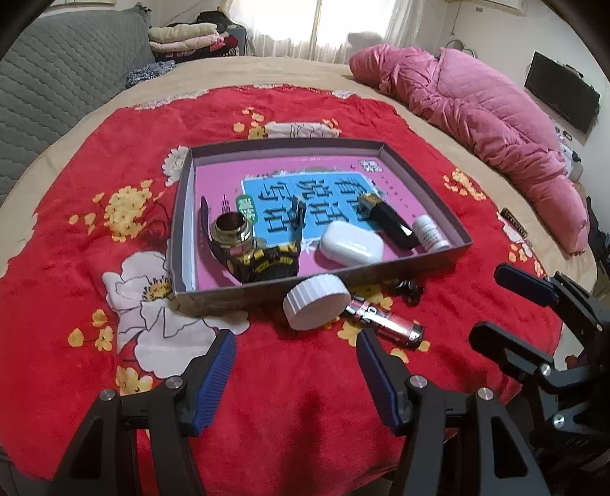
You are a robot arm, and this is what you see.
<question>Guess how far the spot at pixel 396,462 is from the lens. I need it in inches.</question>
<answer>Depth: 4.6 inches.</answer>
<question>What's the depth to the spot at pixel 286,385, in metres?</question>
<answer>Depth: 0.151 metres.</answer>
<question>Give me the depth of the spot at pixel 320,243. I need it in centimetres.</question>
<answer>21.9 centimetres, roughly.</answer>
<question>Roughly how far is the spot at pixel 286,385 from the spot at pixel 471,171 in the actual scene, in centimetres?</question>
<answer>approx 63.8 centimetres</answer>
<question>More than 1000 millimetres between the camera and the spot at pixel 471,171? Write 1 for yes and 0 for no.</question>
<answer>0</answer>
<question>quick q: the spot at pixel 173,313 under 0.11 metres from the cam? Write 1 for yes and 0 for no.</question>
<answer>0</answer>
